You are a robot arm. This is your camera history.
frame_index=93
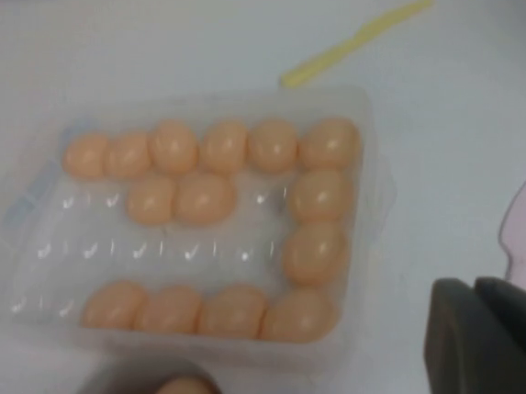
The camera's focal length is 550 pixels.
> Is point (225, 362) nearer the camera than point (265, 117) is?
Yes.
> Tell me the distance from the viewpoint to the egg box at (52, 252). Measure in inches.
20.2 inches.
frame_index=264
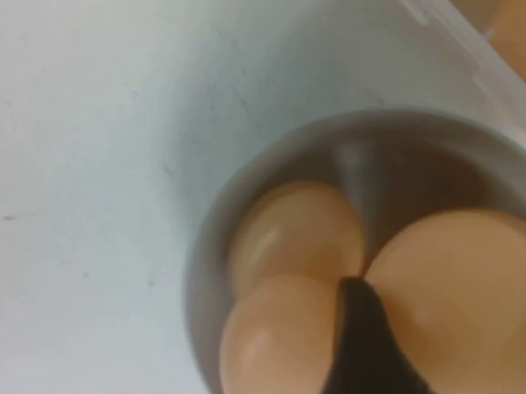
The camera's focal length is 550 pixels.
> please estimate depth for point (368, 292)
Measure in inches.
4.1 inches.
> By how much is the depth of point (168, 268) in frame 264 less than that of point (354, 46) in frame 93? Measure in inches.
12.9 inches.
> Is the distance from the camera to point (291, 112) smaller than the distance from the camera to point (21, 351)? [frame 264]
Yes.
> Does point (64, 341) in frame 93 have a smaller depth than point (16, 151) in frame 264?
No.
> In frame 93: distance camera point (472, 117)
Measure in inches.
18.1 inches.
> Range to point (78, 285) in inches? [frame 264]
9.6 inches.
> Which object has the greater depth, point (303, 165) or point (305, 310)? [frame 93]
Point (303, 165).
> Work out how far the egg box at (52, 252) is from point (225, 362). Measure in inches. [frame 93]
8.7 inches.
